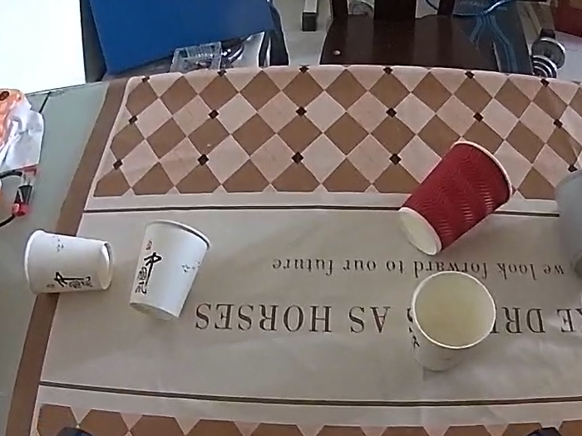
**If the camera swivels sideways, in which direction, right or left, does the white paper cup seen at <451, 320> get centred before it is lost?**
Right.

**In the picture, if the white printed cup seen at <169, 270> slid a little to the left, would the sideways gap between the white printed cup seen at <169, 270> and the white paper cup seen at <451, 320> widen?**
Yes.

**If this photo were mirrored by mistake, on which side of the red ribbed paper cup seen at <456, 207> would the white printed cup seen at <169, 270> appear, left or right?**
Right.

